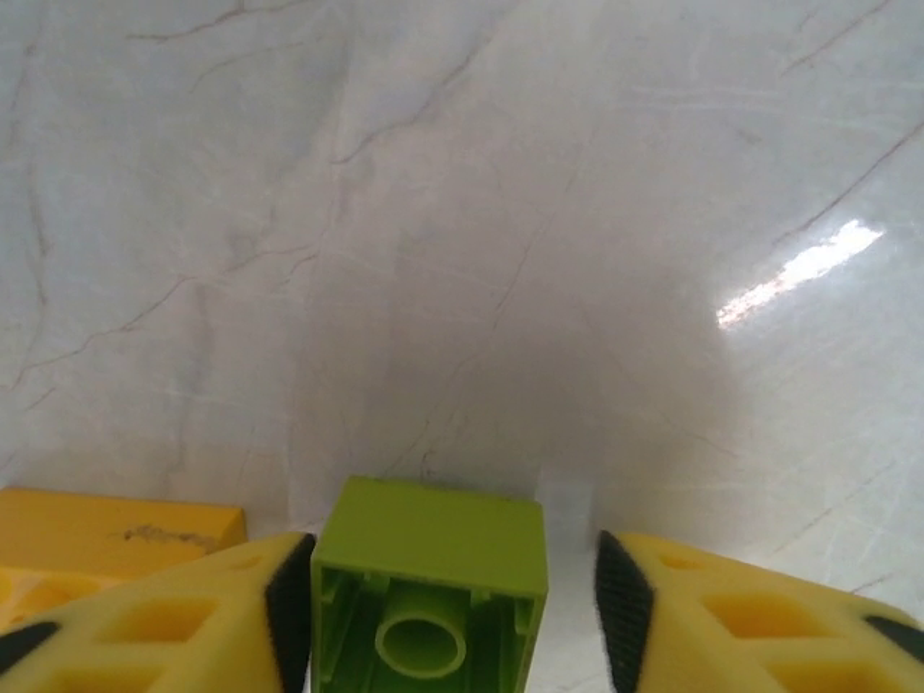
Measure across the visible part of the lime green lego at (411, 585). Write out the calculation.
Actual span ~ 3.2 cm
Opposite edges: (312, 585), (546, 585)
Span in pixels = 546 - 312 = 234 px
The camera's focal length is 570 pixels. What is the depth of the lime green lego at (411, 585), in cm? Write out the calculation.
Distance = focal length * actual span / span in pixels = 570 * 3.2 / 234 = 7.8 cm
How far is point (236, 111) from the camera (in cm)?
7.6
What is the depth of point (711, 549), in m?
0.096
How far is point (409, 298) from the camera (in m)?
0.084
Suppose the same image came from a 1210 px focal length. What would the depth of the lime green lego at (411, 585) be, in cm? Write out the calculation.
Distance = focal length * actual span / span in pixels = 1210 * 3.2 / 234 = 16.5 cm
